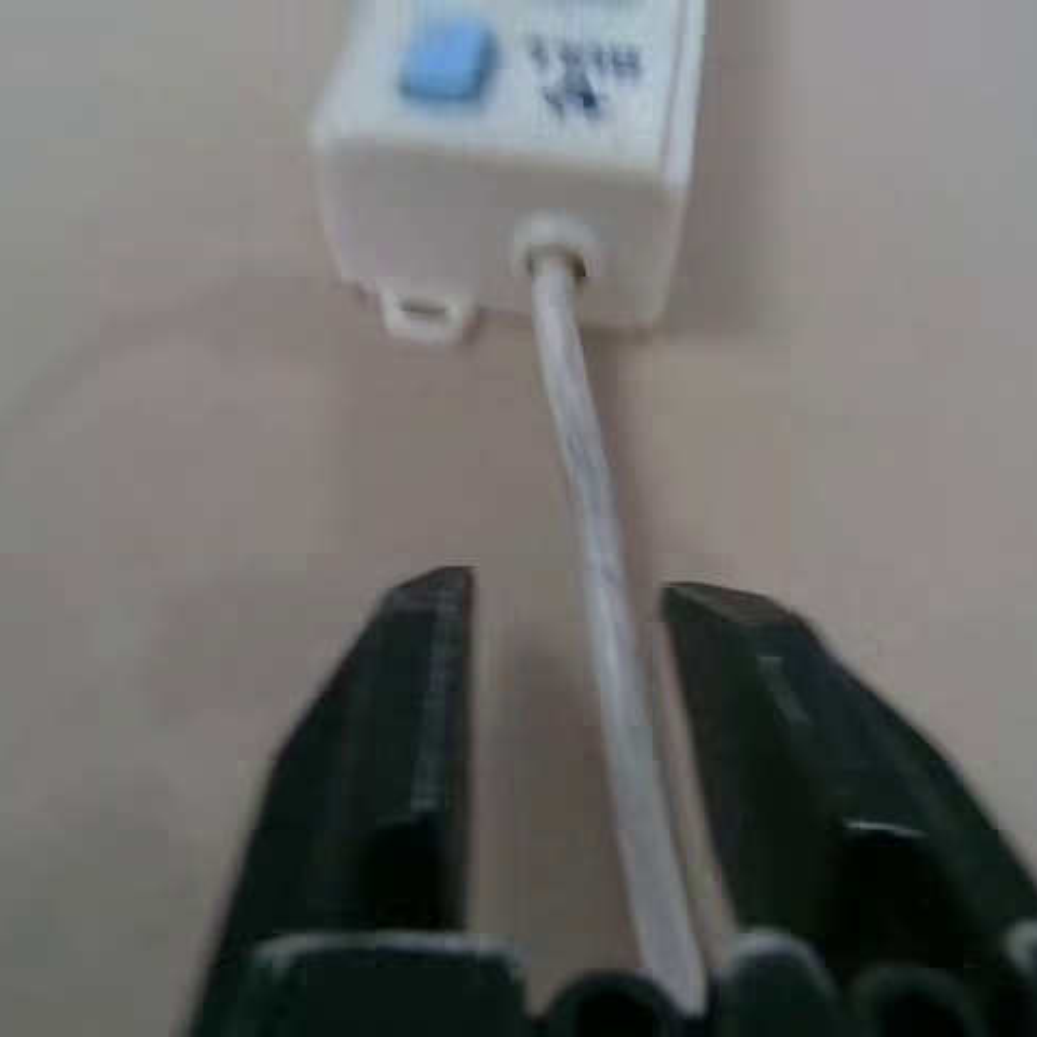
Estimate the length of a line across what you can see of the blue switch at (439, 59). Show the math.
True span ≈ 1.4 cm
Endpoints: (405, 59), (495, 59)
Span in the image = 495 − 405 = 90 px
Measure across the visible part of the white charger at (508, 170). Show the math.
True span ≈ 5.6 cm
Endpoints: (316, 170), (690, 170)
Span in the image = 690 − 316 = 374 px
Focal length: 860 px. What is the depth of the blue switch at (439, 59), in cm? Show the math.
Distance = focal length × true span / span in the image = 860 × 1.4 / 90 = 13.4 cm
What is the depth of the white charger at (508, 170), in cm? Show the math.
Distance = focal length × true span / span in the image = 860 × 5.6 / 374 = 12.9 cm
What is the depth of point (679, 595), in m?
0.096
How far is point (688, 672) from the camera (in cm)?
9.3
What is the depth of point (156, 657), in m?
0.130
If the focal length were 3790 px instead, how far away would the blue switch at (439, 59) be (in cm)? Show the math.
Distance = focal length × true span / span in the image = 3790 × 1.4 / 90 = 59.0 cm
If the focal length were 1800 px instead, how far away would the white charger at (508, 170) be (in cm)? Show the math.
Distance = focal length × true span / span in the image = 1800 × 5.6 / 374 = 27.0 cm
